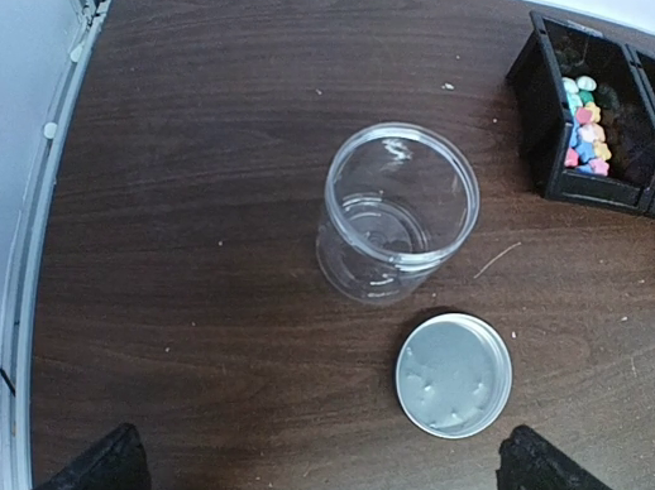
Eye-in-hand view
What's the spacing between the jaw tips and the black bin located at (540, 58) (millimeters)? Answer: 381
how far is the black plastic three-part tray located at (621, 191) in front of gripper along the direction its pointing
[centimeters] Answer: 23.8
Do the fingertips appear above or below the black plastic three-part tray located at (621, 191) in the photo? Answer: below
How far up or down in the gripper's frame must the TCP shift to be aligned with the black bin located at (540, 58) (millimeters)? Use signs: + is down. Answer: -98
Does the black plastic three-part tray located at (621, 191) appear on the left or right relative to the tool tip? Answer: right
